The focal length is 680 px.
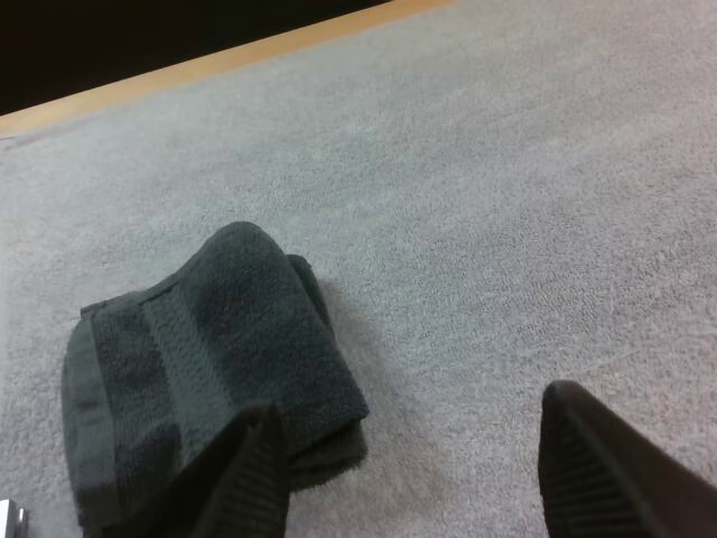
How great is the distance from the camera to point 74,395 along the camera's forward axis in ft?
1.095

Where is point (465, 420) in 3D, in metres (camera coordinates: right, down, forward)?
(0.042, 0.064, 0.315)

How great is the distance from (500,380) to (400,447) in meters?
0.058

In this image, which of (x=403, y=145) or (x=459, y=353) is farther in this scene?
(x=403, y=145)

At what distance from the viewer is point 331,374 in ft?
1.013

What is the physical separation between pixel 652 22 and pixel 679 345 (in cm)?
30.6

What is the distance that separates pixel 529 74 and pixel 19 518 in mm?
420

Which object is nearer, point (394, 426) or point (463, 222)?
point (394, 426)

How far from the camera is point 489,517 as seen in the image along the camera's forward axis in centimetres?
28.4

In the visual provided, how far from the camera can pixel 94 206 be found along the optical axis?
47.0 centimetres

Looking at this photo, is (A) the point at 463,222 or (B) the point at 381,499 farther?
(A) the point at 463,222

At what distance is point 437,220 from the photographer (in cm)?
40.9

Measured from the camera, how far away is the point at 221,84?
1.821 feet

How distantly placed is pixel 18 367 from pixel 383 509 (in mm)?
225

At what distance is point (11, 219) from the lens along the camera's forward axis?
0.474m

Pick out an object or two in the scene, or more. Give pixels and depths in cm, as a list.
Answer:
- folded towel (203,363): 32.6 cm

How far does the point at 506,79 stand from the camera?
0.499 metres

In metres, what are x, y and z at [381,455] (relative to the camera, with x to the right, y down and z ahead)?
(0.003, 0.079, 0.310)
